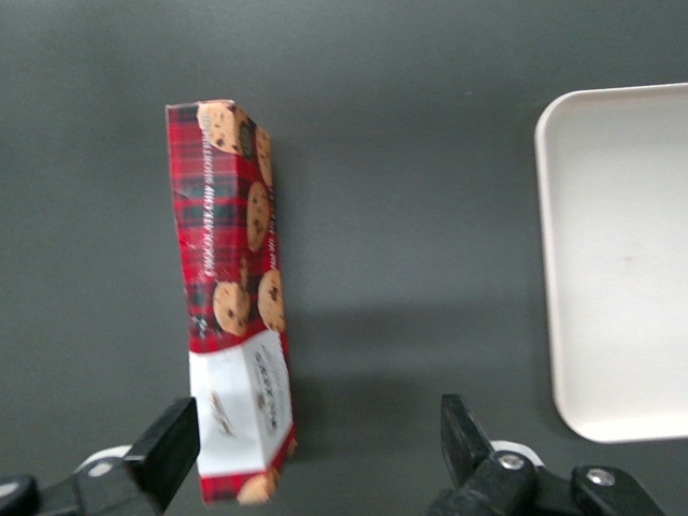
the depth at the tray at column 618, row 270?
About 0.314 m
nearer the camera? the cookie box at column 231, row 291 or the spot at pixel column 59, row 171
The cookie box at column 231, row 291
The spot at pixel column 386, row 340 is how far from the camera?
About 0.313 m
How far into the scene is the spot at pixel column 444, row 134, counting from the camera?
About 0.313 m
